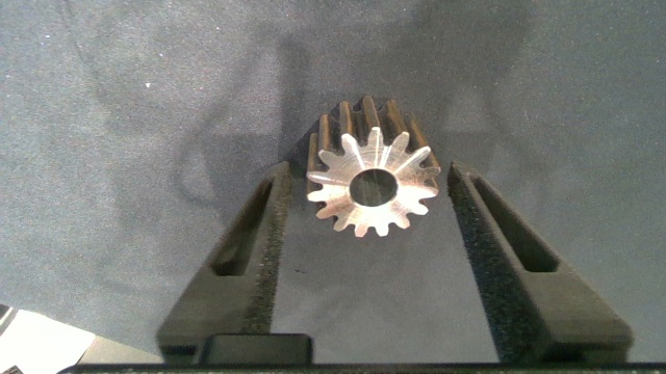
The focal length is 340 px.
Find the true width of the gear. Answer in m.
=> approximately 0.039 m
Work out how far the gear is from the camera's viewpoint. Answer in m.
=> approximately 0.100 m
